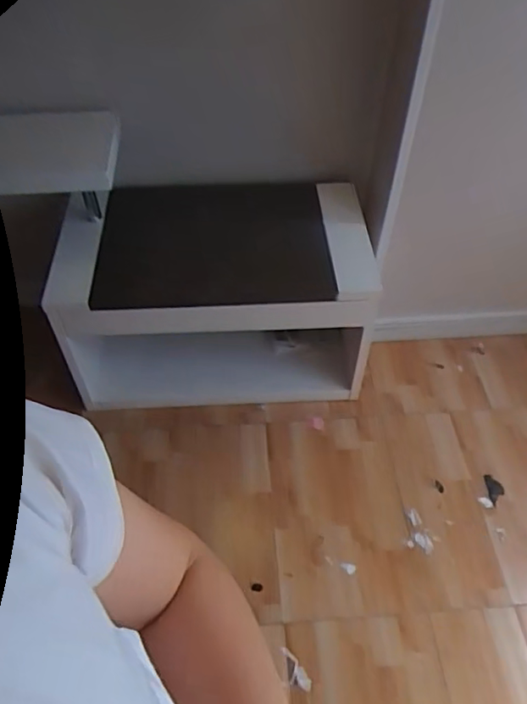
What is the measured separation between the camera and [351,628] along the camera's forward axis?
1.366m

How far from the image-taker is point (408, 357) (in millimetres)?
1814

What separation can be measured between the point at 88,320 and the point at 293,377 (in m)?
0.655

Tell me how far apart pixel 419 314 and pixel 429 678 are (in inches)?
40.66

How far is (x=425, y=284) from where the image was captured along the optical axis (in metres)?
1.814

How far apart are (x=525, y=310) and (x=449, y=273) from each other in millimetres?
288

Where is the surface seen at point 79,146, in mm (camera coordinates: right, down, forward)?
(-437, -488, 1336)

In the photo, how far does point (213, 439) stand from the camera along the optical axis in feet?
5.458

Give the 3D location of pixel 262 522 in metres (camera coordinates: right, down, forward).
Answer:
(-0.003, 0.462, 1.522)

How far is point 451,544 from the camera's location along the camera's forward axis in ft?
4.853

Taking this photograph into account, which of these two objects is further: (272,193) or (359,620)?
(272,193)

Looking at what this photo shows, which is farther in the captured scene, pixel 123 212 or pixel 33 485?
pixel 123 212

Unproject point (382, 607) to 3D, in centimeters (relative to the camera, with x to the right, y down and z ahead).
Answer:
(29.3, 62.8, 138.4)

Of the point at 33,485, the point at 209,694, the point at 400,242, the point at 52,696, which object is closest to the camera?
the point at 52,696

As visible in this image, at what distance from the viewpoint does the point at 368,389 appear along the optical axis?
5.732 ft

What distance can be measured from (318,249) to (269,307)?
22.4cm

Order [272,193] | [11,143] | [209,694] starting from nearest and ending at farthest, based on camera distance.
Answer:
[209,694] < [11,143] < [272,193]

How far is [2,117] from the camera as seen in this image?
1.332 meters

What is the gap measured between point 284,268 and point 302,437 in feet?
1.611

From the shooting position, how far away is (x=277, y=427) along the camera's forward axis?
5.505 ft

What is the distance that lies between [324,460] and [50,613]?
1.364 meters

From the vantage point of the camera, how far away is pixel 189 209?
5.189ft

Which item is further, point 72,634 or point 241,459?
point 241,459
